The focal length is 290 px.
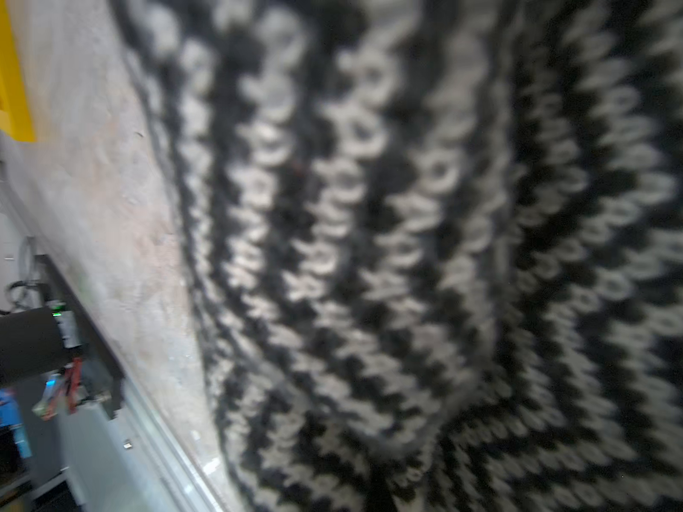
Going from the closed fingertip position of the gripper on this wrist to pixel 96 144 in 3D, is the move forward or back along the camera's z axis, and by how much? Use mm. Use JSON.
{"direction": "forward", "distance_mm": 111}

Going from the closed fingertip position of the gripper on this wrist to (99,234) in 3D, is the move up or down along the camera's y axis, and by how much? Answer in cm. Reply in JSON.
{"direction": "up", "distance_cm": 6.9}

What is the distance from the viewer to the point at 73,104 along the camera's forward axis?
216 mm

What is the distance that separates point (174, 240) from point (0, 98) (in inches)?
12.38

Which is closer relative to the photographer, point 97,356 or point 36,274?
point 97,356

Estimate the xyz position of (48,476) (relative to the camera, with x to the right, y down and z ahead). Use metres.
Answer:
(-0.539, 0.379, 0.496)

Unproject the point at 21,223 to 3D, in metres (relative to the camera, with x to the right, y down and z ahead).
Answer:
(-0.438, -0.041, 0.375)

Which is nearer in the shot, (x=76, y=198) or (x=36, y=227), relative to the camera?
(x=76, y=198)

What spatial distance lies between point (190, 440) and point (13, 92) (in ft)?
1.116

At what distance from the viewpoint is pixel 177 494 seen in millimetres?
229

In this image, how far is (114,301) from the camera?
0.238 m

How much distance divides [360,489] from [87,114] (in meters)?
0.278

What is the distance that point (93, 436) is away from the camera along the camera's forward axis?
1.133 ft

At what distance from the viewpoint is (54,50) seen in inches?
8.56

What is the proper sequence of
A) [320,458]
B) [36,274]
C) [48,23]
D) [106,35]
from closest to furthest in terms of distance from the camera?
1. [320,458]
2. [106,35]
3. [48,23]
4. [36,274]

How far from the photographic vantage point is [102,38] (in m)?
0.177

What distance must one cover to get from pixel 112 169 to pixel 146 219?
0.052 m

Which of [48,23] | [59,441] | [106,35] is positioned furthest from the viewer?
[59,441]

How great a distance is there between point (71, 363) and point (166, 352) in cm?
17.3

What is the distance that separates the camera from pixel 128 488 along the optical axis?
29.7 cm

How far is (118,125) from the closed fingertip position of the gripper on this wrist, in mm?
214

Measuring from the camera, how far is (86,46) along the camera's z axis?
190 mm

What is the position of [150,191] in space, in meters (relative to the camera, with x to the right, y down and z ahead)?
(-0.119, -0.037, 0.175)

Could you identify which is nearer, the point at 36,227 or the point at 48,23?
the point at 48,23

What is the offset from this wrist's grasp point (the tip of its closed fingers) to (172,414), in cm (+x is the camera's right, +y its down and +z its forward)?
(-12.8, 6.1, 12.0)

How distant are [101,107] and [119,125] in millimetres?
28

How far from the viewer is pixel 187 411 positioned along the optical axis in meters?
0.200
